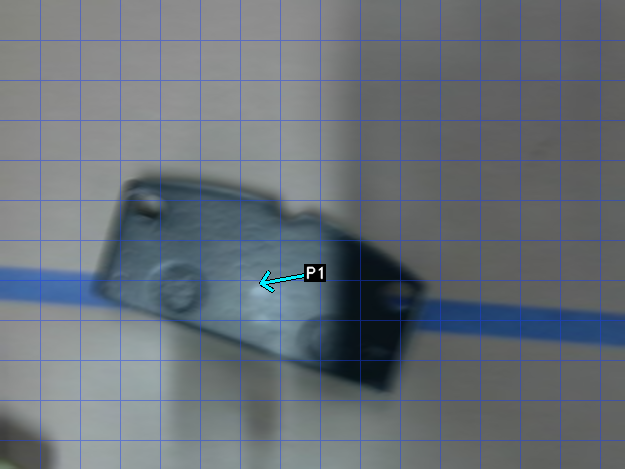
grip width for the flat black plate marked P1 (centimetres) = 4
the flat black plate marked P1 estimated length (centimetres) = 9
